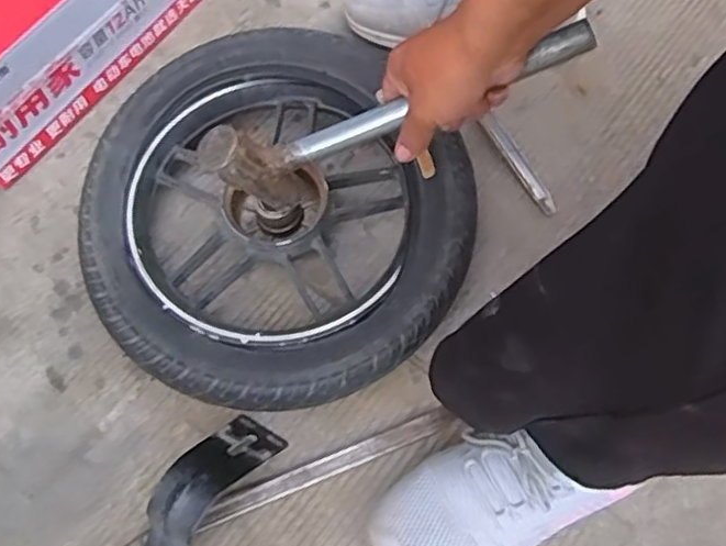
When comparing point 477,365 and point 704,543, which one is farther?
point 704,543

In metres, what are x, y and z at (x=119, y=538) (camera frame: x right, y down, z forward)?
(-0.206, 0.224, 0.599)

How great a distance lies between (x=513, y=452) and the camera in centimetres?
53.1

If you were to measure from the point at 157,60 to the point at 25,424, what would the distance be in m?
0.424

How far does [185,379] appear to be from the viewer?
589 mm

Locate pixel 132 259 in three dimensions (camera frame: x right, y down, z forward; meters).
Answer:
(-0.205, -0.012, 0.630)

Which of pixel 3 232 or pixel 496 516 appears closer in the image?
pixel 496 516

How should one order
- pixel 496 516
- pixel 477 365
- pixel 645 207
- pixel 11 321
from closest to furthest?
pixel 645 207 → pixel 477 365 → pixel 496 516 → pixel 11 321

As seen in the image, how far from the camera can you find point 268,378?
0.581 m

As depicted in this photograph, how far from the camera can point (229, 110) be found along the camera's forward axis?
70.7 centimetres

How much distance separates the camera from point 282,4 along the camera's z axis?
2.732 ft

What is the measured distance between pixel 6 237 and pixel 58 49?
0.639ft

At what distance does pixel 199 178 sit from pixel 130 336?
20.2cm

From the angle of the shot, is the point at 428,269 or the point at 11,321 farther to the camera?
the point at 11,321

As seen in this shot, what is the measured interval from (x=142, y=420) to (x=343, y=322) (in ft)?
0.686

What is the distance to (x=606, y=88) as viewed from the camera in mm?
768

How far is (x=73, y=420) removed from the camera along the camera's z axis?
0.641 metres

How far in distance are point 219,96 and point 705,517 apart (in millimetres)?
578

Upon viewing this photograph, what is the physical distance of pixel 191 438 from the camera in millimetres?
631

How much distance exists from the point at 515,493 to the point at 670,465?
181mm

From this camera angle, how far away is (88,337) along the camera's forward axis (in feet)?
2.203

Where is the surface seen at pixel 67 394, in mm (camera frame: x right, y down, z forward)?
(-270, 112, 649)

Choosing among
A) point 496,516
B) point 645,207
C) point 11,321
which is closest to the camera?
point 645,207
